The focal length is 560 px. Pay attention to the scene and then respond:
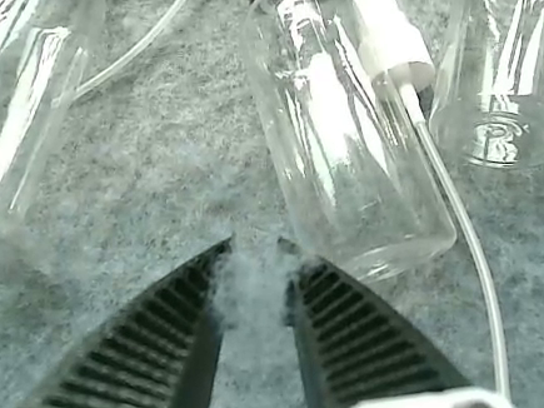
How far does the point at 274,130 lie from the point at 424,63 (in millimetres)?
56

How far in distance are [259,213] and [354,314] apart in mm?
76

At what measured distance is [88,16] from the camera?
7.69 inches

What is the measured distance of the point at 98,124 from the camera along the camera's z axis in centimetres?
19.3

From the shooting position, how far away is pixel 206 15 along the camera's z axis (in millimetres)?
212

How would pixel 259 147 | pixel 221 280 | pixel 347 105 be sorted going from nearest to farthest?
pixel 221 280 → pixel 347 105 → pixel 259 147

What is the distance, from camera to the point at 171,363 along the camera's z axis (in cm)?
9.8

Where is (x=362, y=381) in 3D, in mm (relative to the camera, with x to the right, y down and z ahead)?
(15, 28, 93)

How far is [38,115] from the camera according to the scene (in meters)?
0.18

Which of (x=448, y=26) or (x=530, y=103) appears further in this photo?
(x=448, y=26)

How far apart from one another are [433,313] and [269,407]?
5.5 centimetres

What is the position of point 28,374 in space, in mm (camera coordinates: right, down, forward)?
(-69, 48, 163)

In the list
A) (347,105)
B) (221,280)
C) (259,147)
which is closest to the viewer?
(221,280)

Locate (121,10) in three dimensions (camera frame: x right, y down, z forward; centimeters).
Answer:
(-5.7, -7.4, 21.2)

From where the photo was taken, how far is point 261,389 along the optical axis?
162 mm

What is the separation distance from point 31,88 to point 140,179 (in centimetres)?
4.3

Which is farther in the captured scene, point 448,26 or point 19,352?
point 448,26

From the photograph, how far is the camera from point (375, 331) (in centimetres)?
10.5

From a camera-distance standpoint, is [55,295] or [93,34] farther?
[93,34]

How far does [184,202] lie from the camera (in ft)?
0.60

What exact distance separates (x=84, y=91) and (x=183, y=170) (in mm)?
48

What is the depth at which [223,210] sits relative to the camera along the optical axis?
18.2cm

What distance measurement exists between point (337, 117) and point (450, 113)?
0.148 feet
